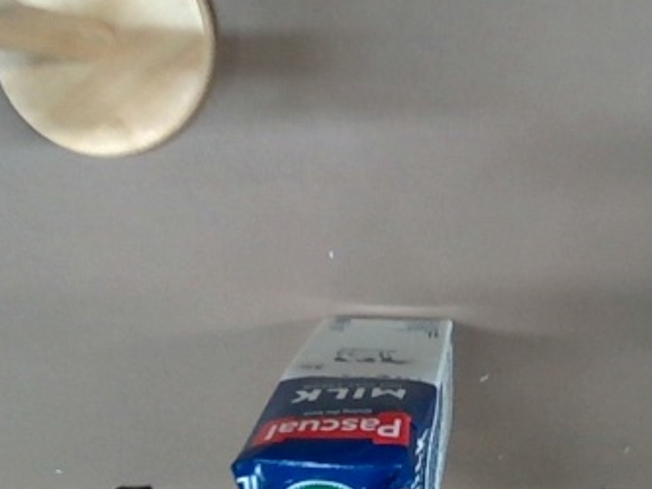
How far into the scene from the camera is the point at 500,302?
0.429 metres

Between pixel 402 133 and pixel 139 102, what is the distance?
0.146 metres

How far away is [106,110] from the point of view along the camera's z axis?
1.446 feet

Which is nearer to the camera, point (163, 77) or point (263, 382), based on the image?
point (163, 77)

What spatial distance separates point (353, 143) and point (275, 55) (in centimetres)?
6.5

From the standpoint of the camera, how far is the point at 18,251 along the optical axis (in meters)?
0.479

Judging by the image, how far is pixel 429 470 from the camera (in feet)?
1.067

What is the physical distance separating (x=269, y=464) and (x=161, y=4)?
26.8 cm

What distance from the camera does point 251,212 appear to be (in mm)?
447

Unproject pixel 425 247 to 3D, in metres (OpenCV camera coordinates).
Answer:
(0.058, 0.002, 0.431)

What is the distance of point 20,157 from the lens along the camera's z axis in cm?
46.7

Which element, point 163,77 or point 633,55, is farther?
point 163,77

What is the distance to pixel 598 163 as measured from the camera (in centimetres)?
40.4

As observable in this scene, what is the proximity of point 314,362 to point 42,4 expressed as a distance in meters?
0.251

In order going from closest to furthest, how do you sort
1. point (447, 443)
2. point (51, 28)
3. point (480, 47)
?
1. point (51, 28)
2. point (480, 47)
3. point (447, 443)

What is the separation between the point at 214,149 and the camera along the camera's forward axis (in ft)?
1.458

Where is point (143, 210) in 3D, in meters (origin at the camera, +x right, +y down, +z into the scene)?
(-0.104, -0.020, 0.459)

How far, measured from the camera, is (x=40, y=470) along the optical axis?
504mm

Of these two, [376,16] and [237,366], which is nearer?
[376,16]

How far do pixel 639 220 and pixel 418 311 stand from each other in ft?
0.446

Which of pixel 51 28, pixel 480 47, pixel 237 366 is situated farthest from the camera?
pixel 237 366

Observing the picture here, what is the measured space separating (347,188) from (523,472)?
0.200 metres

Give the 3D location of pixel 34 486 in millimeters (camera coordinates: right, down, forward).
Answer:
(-184, 154, 507)
